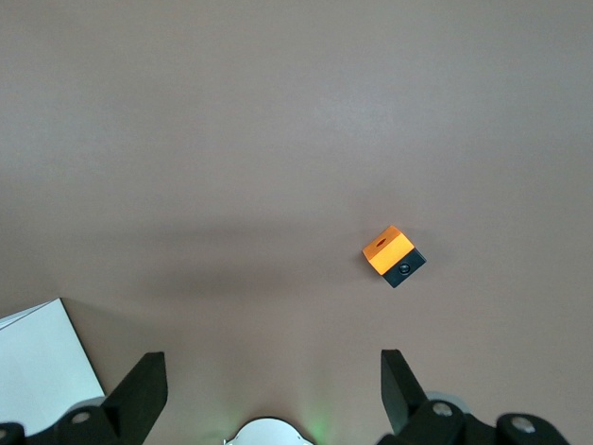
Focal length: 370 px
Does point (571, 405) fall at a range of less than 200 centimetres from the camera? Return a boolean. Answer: True
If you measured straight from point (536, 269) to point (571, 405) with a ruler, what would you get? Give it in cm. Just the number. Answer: 28.9
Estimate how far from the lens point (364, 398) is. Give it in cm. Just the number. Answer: 71.7
